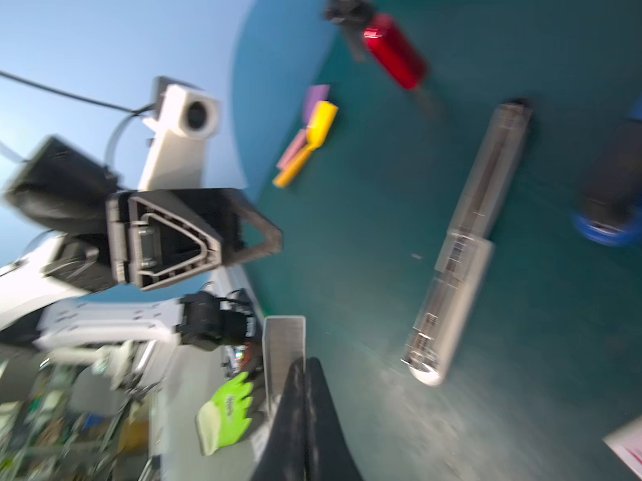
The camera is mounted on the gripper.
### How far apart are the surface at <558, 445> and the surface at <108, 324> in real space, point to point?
The surface at <558, 445> and the surface at <108, 324> sit about 53.5 cm from each other.

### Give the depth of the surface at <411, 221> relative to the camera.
Measured from the camera, the surface at <411, 221> is 36.3 cm away.

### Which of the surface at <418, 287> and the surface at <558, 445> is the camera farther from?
Of the surface at <418, 287> and the surface at <558, 445>, the camera is farther from the surface at <418, 287>.

